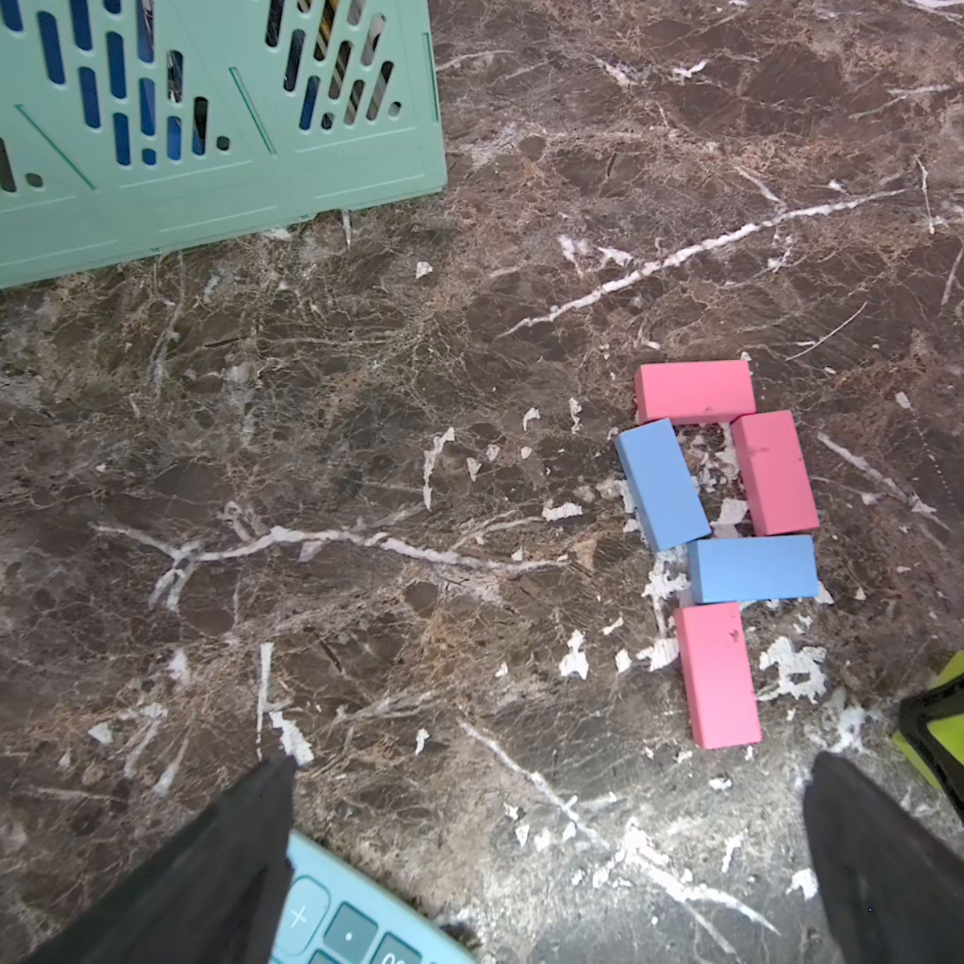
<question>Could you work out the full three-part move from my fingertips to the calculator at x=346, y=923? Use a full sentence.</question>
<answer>The fingertips will meet the calculator at x=346, y=923 after a gripper-frame move of 0.084 metres left, 0.165 metres down and 0.059 metres forward.</answer>
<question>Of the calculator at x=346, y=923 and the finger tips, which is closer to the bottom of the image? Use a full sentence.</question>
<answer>The calculator at x=346, y=923 is nearer the bottom of the image than the finger tips.</answer>
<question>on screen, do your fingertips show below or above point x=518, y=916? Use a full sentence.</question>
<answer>In the photo, the fingertips are above point x=518, y=916.</answer>
